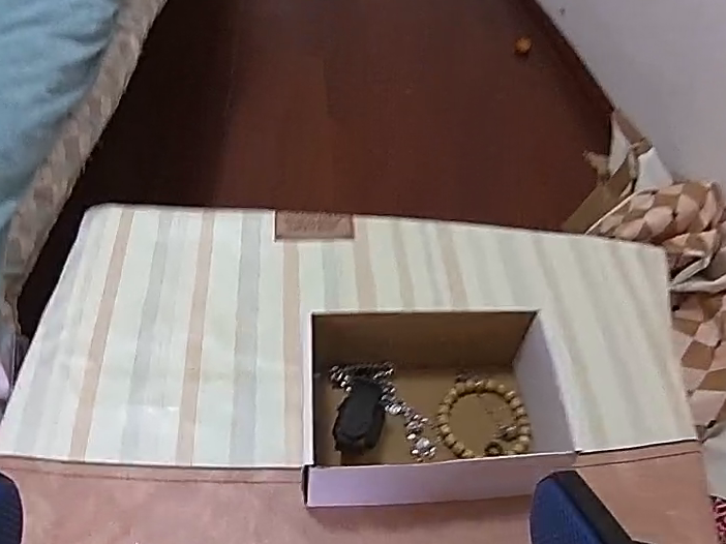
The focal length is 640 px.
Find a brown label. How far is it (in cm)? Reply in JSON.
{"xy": [294, 227], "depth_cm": 60.7}
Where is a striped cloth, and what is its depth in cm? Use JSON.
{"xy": [167, 348], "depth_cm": 51.8}
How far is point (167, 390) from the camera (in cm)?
49.1
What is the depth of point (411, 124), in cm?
148.3
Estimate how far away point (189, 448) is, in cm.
45.7
